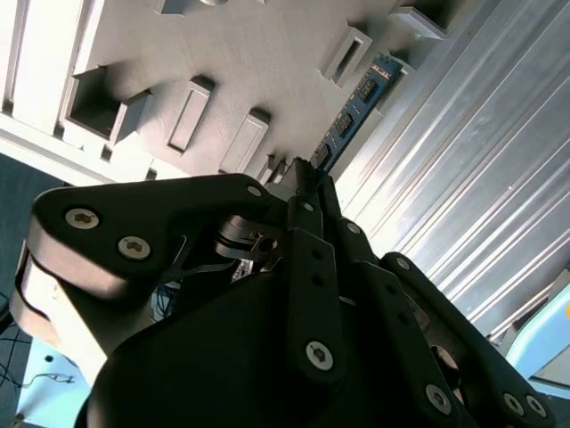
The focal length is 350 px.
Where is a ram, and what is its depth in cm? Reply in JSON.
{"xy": [351, 111], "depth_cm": 15.4}
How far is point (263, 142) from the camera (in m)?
0.278
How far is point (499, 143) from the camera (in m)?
0.281
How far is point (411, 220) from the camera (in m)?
0.319
